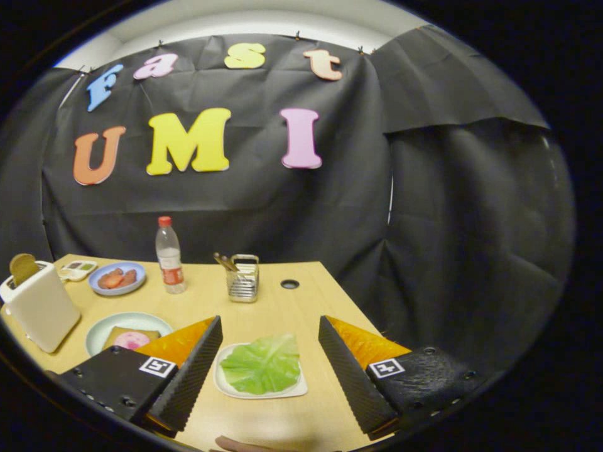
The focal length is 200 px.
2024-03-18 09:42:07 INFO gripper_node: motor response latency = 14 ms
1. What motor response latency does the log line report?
14 ms
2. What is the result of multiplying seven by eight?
Fifty-six
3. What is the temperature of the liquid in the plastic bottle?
The temperature of the bottle's contents cannot be determined from the photo.
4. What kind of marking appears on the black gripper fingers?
Each gripper finger bears a square black-and-white fiducial marker.
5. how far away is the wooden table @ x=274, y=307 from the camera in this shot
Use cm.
47.2cm
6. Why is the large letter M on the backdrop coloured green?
The large letter M is not green; it is yellow.
